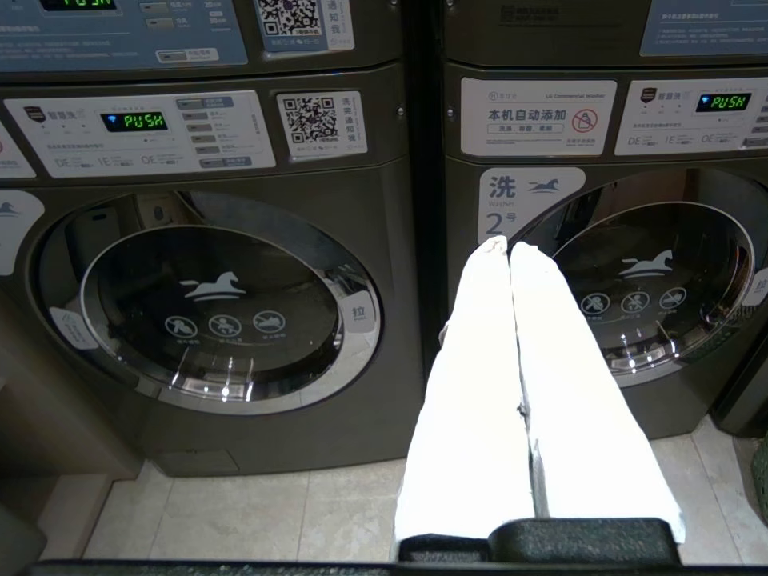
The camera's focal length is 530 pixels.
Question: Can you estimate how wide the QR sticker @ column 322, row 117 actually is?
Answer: 0.100 m.

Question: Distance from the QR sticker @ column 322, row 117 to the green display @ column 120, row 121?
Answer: 0.239 m.

